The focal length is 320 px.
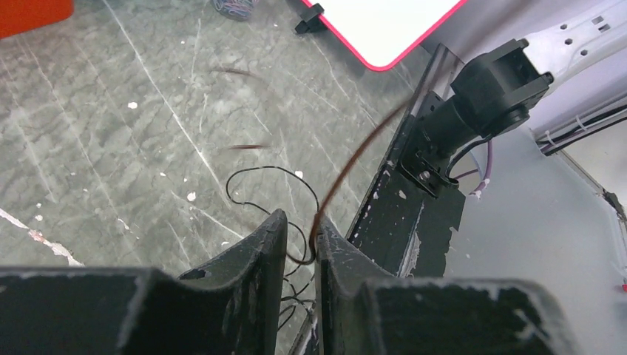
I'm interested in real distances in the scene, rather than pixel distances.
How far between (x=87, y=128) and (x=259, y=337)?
0.242 metres

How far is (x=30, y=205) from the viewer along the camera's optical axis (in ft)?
0.674

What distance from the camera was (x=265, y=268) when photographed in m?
0.088

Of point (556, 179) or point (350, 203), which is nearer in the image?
point (350, 203)

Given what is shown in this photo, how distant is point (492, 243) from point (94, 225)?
444 millimetres

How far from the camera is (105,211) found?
224 millimetres

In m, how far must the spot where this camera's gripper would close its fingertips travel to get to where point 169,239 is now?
0.136

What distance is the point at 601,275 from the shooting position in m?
0.533

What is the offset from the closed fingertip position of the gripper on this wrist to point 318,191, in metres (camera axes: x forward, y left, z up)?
(0.174, -0.012, 0.005)

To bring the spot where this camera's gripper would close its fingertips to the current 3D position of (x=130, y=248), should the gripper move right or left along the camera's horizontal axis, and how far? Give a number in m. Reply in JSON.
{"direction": "left", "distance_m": 0.122}

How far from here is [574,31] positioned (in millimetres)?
321

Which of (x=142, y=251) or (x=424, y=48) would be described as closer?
(x=142, y=251)

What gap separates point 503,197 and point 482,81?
222mm

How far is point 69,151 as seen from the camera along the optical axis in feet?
0.755

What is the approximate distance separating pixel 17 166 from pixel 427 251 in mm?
367

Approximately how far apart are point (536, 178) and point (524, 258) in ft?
0.679

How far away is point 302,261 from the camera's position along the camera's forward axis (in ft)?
0.924

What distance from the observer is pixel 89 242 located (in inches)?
8.34

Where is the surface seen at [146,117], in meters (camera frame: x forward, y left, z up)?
(0.270, 0.142, 0.052)

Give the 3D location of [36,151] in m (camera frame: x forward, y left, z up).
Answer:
(0.220, 0.193, 0.020)

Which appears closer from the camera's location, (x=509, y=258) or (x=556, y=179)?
(x=509, y=258)

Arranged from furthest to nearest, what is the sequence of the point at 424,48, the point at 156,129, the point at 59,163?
the point at 424,48 → the point at 156,129 → the point at 59,163

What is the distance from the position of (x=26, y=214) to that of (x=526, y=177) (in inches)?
26.19

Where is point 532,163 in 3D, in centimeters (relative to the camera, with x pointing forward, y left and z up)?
(59.7, -41.6, 3.0)

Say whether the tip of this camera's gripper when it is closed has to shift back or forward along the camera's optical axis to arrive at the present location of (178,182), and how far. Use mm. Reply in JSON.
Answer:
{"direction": "forward", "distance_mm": 110}

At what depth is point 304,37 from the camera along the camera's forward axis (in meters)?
0.430

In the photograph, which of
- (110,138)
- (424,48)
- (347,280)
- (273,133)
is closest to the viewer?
(347,280)
